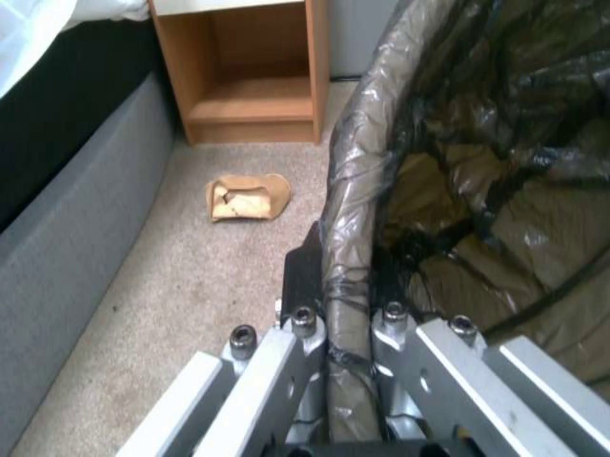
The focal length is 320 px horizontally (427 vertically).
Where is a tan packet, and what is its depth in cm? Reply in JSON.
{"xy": [248, 197], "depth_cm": 73.7}
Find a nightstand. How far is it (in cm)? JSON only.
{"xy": [255, 108], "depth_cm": 94.4}
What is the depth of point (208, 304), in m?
0.62
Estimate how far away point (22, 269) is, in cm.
48.6
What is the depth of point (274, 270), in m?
0.66
